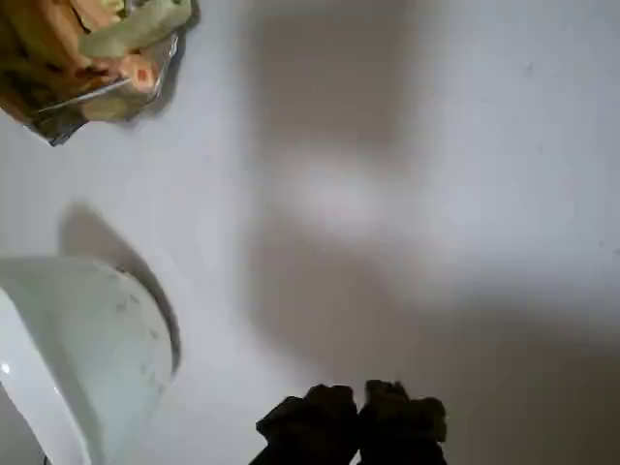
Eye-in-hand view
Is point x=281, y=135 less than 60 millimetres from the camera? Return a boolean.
false

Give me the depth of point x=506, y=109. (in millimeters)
116 millimetres

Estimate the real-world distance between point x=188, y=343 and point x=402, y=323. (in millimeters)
127 millimetres

